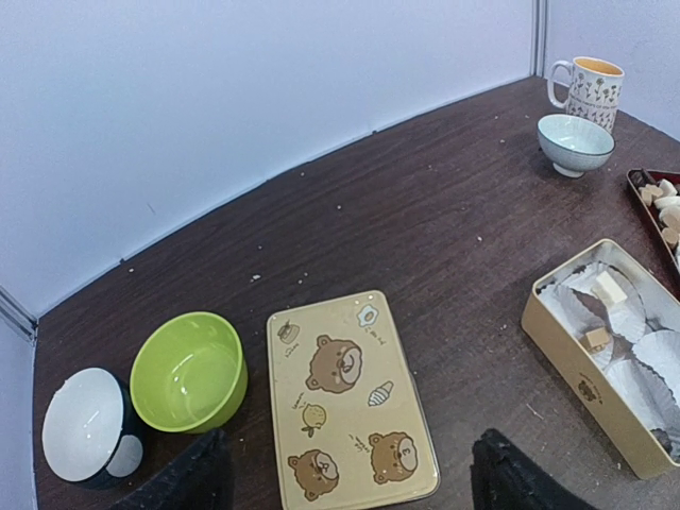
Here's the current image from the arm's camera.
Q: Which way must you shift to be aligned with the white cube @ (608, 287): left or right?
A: right
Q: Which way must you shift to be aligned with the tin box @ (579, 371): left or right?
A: right
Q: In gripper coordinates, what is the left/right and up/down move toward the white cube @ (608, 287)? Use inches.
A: right by 9.5 in, down by 1.8 in
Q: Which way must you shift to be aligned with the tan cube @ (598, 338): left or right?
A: right
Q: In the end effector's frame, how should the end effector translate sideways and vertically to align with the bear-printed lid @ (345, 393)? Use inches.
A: left by 0.2 in, down by 4.7 in
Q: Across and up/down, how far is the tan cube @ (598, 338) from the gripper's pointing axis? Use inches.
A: right by 8.2 in, down by 2.8 in
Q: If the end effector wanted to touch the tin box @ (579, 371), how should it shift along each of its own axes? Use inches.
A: right by 6.9 in, down by 3.2 in, forward by 4.5 in
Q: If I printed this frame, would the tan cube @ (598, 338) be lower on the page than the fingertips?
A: no
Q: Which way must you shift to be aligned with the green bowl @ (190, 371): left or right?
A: left
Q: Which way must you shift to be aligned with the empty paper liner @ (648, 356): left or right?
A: right
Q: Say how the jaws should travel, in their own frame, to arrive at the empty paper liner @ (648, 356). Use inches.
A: right by 10.3 in, down by 3.2 in, forward by 4.7 in
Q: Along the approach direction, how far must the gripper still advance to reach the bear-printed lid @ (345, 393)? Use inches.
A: 5.7 in
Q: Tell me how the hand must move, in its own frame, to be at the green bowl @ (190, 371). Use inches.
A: left by 6.1 in, down by 5.2 in, forward by 6.9 in
